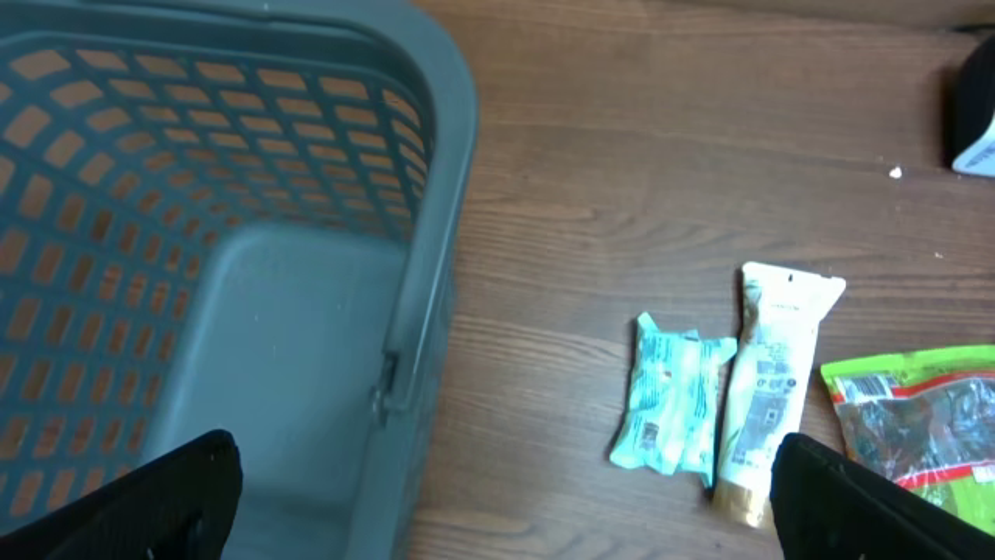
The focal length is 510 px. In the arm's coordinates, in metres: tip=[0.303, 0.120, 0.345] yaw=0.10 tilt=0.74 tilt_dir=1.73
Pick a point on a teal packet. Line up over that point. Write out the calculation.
Teal packet: pixel (664, 442)
Going straight down, the gripper lands at: (516, 436)
Error right in the image ≈ 0.118 m
Error up in the image ≈ -0.004 m
Image right, in the arm's axes = (cos(yaw), sin(yaw)) = (cos(0.10), sin(0.10)) = (0.995, 0.100)
Image up, in the arm's axes = (-sin(yaw), cos(yaw)) = (-0.100, 0.995)
Move = error right × image right + error up × image up = 0.118 × (0.995, 0.100) + (-0.004) × (-0.100, 0.995) = (0.118, 0.008) m
Target = tip + move = (0.303, 0.120) + (0.118, 0.008) = (0.421, 0.128) m
Length of the move = √(0.118² + 0.008²) = 0.118 m
Lined up before the move (within 0.02 m)? 0.118 ≥ 0.02, so no
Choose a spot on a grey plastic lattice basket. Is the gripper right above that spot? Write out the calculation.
Grey plastic lattice basket: pixel (237, 134)
Going straight down, the gripper lands at: (516, 436)
Error right in the image ≈ -0.178 m
Error up in the image ≈ 0.185 m
Image right, in the arm's axes = (cos(yaw), sin(yaw)) = (cos(0.10), sin(0.10)) = (0.995, 0.100)
Image up, in the arm's axes = (-sin(yaw), cos(yaw)) = (-0.100, 0.995)
Move = error right × image right + error up × image up = -0.178 × (0.995, 0.100) + 0.185 × (-0.100, 0.995) = (-0.196, 0.166) m
Target = tip + move = (0.303, 0.120) + (-0.196, 0.166) = (0.107, 0.286) m
Length of the move = √((-0.196)² + 0.166²) = 0.257 m
Lined up (within 0.02 m)? 0.257 ≥ 0.02, so no
